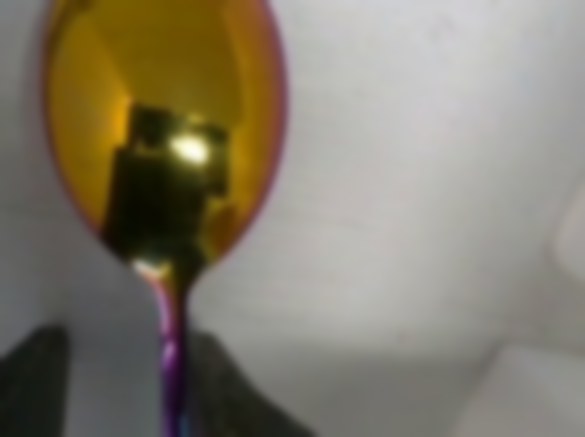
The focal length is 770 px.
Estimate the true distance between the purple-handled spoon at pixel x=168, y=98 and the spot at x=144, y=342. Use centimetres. 5.4 centimeters
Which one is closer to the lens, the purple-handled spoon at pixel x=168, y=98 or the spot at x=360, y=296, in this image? the purple-handled spoon at pixel x=168, y=98
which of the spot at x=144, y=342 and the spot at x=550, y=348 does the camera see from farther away the spot at x=550, y=348
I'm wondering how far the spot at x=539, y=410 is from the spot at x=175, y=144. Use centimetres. 9.4 centimeters
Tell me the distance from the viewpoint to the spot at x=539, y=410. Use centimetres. 16.2 centimeters
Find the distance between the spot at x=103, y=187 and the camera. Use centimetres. 12.1 centimeters
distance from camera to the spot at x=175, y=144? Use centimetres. 12.1 centimeters
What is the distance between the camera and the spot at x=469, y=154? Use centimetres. 15.7 centimeters
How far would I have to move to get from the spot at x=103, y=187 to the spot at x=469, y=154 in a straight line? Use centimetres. 7.3 centimeters
